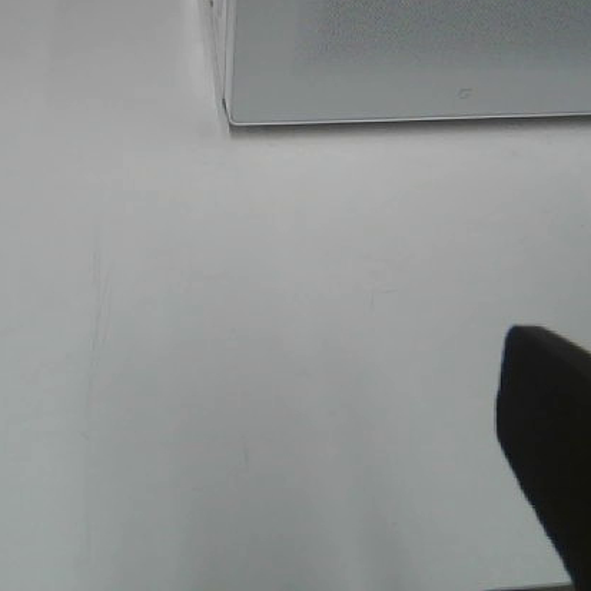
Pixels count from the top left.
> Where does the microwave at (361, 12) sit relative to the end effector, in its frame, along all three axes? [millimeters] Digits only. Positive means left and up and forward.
(-97, +32, +386)
